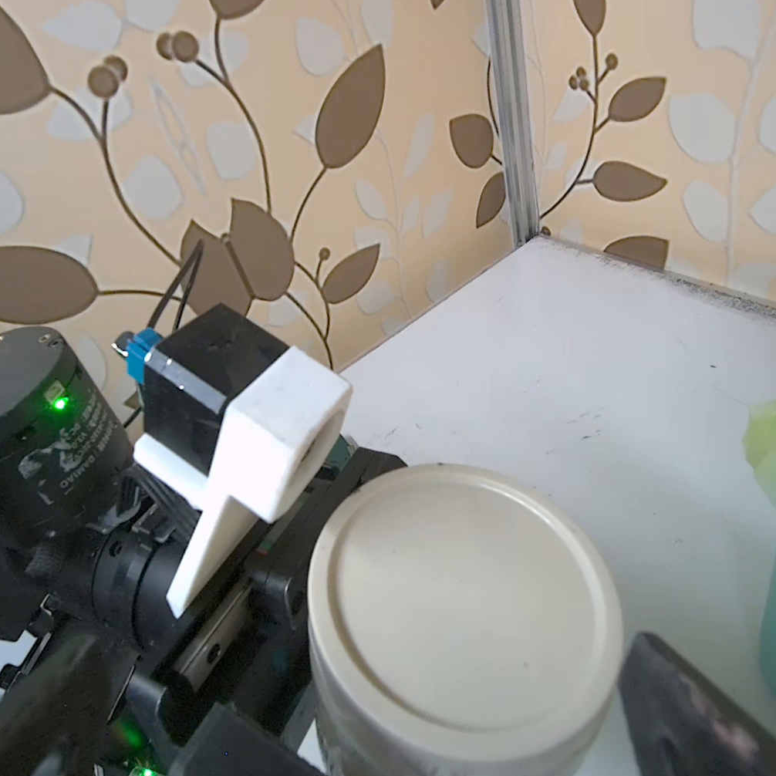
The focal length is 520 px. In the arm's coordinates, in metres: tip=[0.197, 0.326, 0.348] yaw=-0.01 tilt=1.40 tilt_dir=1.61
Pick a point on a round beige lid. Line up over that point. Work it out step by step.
Round beige lid: at (465, 616)
Where the gripper would land: (395, 724)
Error right in the picture ~ 0.017 m
Error up in the picture ~ 0.023 m
Picture right, in the arm's axes = (cos(yaw), sin(yaw)) = (cos(-0.01), sin(-0.01)) = (1.000, -0.010)
Picture up, in the arm's axes = (-sin(yaw), cos(yaw)) = (0.010, 1.000)
Move = error right * picture right + error up * picture up = 0.017 * (1.000, -0.010) + 0.023 * (0.010, 1.000) = (0.017, 0.023) m
Goal = tip + move = (0.197, 0.326) + (0.017, 0.023) = (0.214, 0.349) m
Length of the move = sqrt(0.017**2 + 0.023**2) = 0.029 m
Lined up before the move (within 0.02 m)? 0.029 >= 0.02, so no
